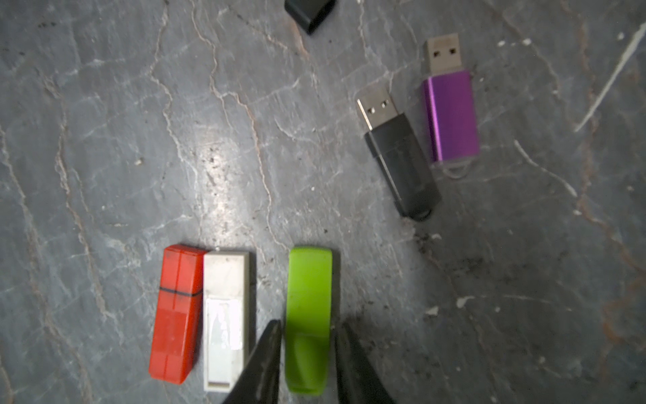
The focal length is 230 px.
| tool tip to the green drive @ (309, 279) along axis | 0.6 centimeters |
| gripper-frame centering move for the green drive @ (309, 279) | 0.2 centimeters to the left, 2.2 centimeters up |
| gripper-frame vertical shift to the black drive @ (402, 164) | 6.0 centimeters up |
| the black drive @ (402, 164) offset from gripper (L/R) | 3.5 centimeters to the right |
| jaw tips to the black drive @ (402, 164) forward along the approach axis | 2.4 centimeters |
